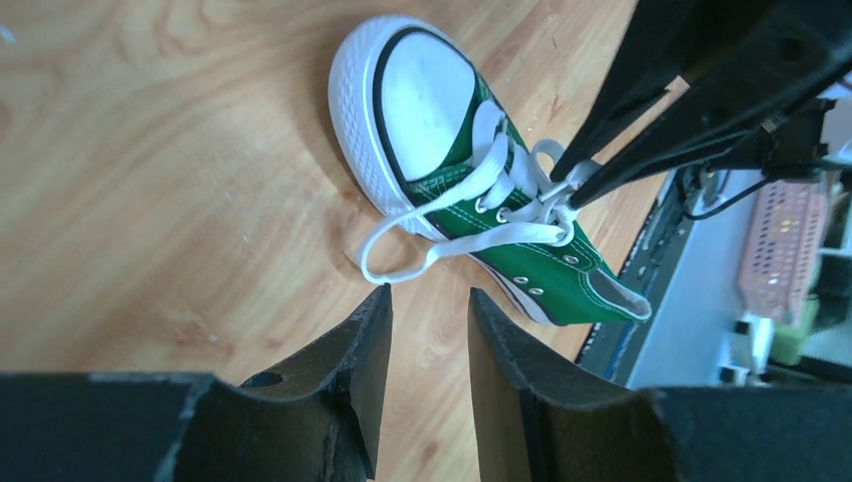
how far is the sneaker away from the gripper tips
Answer in a sentence.
It measures 7.2 cm.
